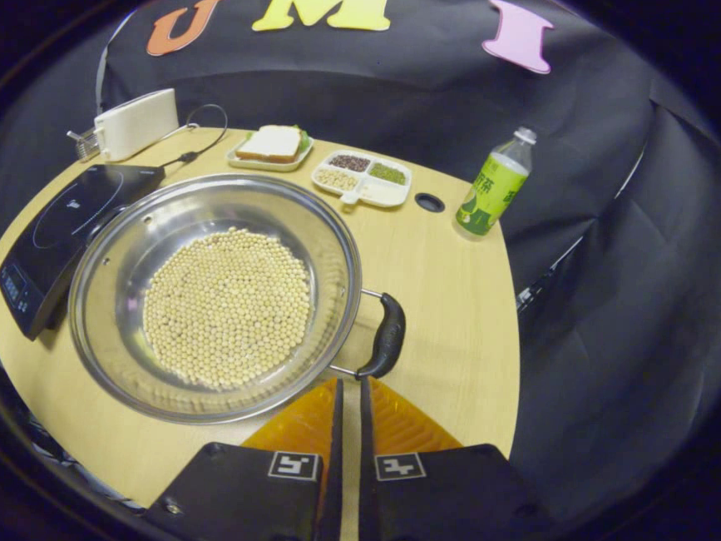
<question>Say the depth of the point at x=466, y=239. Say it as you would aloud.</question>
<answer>Forty-one centimetres.</answer>
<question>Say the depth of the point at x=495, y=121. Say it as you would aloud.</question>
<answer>Fifty-one centimetres.</answer>
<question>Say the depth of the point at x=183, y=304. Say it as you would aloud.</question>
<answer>Twenty-three centimetres.</answer>
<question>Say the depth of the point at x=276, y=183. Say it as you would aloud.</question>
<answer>Twenty-seven centimetres.</answer>
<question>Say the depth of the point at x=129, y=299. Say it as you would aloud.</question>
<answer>Twenty-one centimetres.</answer>
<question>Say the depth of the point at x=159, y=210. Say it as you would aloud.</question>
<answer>Twenty-four centimetres.</answer>
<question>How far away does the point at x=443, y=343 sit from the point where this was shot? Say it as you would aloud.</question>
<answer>Twenty-seven centimetres.</answer>
